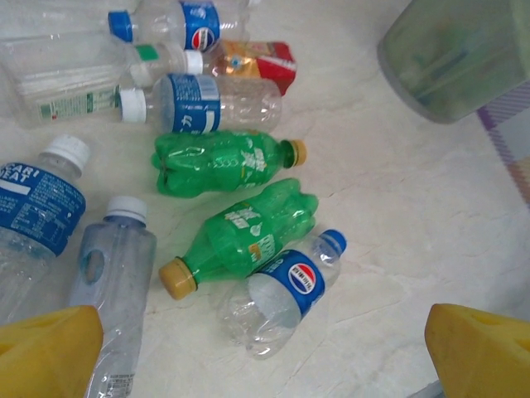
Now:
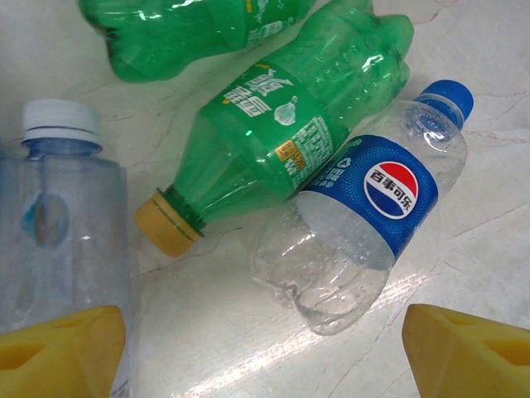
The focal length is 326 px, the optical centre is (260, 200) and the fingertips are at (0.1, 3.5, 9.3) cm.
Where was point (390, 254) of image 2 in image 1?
[299, 313]
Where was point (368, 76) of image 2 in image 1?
[295, 220]
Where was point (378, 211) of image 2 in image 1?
[294, 288]
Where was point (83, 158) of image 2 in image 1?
[139, 230]
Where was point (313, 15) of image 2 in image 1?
[271, 184]
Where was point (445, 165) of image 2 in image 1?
[329, 272]
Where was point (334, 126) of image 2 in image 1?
[276, 241]
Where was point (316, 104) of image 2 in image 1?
[270, 228]
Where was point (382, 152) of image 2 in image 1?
[299, 258]
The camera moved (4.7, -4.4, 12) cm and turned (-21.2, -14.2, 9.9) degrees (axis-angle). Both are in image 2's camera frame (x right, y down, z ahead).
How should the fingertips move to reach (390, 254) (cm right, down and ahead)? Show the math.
In image 1: (299, 313)
Lens distortion: small
With the camera's turn undone = (299, 313) rotated by (21.2, 14.2, -9.9) degrees = (390, 176)
Shift in y = 176 - 254 = -78 px
Pixels from centre = 176 - 200 = -24 px
Depth = (focal length · move down - pixels from centre · move ahead) / shift = (326 · (-4.4) - (-24) · 12) / (-78) = (-1434.4 - (-288)) / (-78) = -1146.4 / (-78) = 14.7 cm
Right of the camera = (x - centre x) · depth / focal length = (390 - 260) · 14.7 / 326 = 5.9 cm
Down from the camera = (y - centre y) · depth / focal length = (254 - 200) · 14.7 / 326 = 2.4 cm
From the fingertips = (right, down, depth) - fingertips = (5.9, 2.4, 14.7) - (0.1, 3.5, 9.3) = (5.8, -1.1, 5.4) cm
Between the fingers? no
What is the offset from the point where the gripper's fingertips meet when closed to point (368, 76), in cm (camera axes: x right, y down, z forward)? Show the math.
In image 1: (295, 220)
Lens distortion: small, but the shift is too small to rely on once the turn is undone
Depth ≈ 15.4 cm
Right of the camera = (x - centre x) · depth / focal length = (368 - 260) · 15.4 / 326 = 5.1 cm
Down from the camera = (y - centre y) · depth / focal length = (76 - 200) · 15.4 / 326 = -5.9 cm
From the fingertips = (right, down, depth) - fingertips = (5.1, -5.9, 15.4) - (0.1, 3.5, 9.3) = (5.0, -9.4, 6.1) cm
Between the fingers? no
